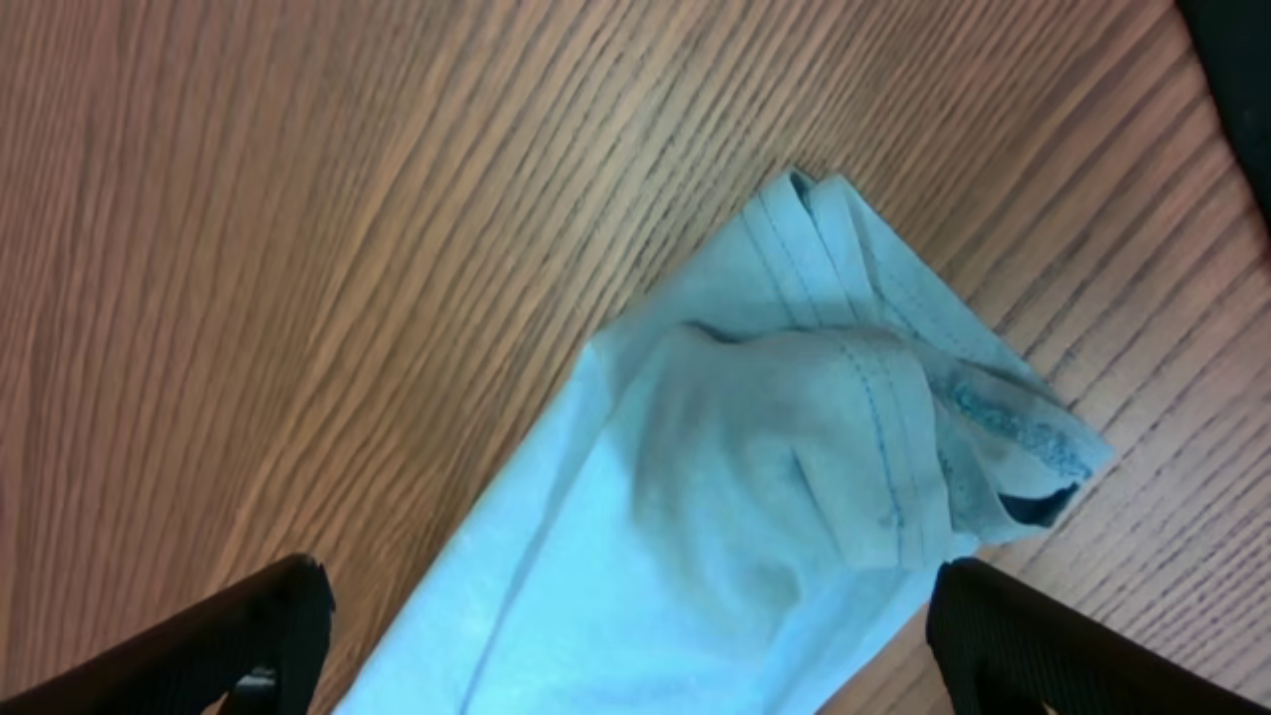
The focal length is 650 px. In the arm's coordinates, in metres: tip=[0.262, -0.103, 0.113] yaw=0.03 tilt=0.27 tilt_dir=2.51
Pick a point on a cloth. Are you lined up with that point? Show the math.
Cloth: pixel (801, 435)
Spot straight below the gripper: (697, 410)
Gap right in the image ≈ 0.027 m
Gap up in the image ≈ -0.003 m
Image right, in the arm's axes = (cos(yaw), sin(yaw)) = (cos(0.03), sin(0.03)) = (1.000, 0.030)
Image up, in the arm's axes = (-sin(yaw), cos(yaw)) = (-0.030, 1.000)
Move = gap right * image right + gap up * image up = 0.027 * (1.000, 0.030) + (-0.003) * (-0.030, 1.000) = (0.027, -0.002) m
New position = tip + move = (0.262, -0.103) + (0.027, -0.002) = (0.289, -0.105) m
Length of the move = sqrt(0.027^2 + (-0.002)^2) = 0.027 m
Lined up (within 0.02 m)? 0.027 >= 0.02, so no
